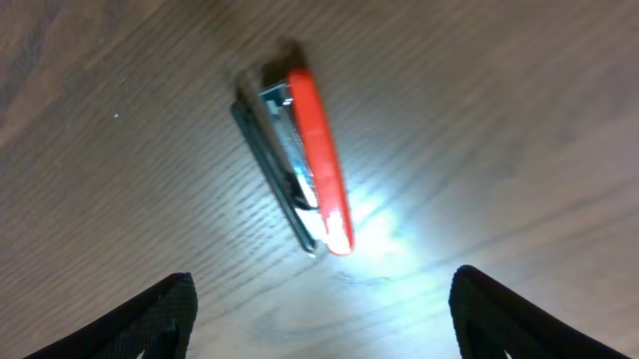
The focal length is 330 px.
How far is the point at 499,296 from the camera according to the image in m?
0.071

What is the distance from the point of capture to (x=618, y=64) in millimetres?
167

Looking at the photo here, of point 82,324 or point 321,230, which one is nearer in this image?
point 321,230

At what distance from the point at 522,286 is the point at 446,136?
0.478ft

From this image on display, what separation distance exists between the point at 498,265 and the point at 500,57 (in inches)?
5.68

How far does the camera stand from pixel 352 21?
0.488ft

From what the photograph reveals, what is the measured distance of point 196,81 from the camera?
0.156m

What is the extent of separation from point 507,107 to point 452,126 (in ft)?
0.100

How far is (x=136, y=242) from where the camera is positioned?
0.197 m

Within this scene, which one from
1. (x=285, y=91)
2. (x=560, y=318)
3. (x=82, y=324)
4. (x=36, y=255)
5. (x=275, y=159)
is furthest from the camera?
(x=560, y=318)

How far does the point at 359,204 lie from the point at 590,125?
138mm

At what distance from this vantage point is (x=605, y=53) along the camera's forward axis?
0.164 meters

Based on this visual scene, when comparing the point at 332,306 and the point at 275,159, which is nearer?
the point at 275,159

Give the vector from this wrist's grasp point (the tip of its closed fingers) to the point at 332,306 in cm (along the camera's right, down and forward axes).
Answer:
(1.2, 5.8, 13.9)

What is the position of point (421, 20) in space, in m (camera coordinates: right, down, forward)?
(0.049, -0.074, 0.150)

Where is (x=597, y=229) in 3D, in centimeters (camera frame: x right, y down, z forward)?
(19.1, 3.5, 21.9)

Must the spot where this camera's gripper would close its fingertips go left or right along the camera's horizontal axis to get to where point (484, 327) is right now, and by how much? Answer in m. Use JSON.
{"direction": "right", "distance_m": 0.037}

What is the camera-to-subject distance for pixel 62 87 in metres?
0.153

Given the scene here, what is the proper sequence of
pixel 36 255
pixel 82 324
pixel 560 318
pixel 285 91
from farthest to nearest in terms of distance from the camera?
pixel 560 318, pixel 82 324, pixel 36 255, pixel 285 91

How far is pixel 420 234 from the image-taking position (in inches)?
8.24

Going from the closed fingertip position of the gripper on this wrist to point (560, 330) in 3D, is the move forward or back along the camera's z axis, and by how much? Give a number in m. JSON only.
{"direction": "back", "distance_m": 0.038}

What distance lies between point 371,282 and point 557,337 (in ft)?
0.583

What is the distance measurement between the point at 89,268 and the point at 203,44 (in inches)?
6.30

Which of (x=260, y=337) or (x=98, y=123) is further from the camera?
(x=260, y=337)

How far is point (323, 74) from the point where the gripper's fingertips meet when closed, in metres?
0.107

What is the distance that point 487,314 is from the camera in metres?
0.069

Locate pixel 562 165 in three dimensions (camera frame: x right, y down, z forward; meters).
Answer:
(0.148, -0.008, 0.193)
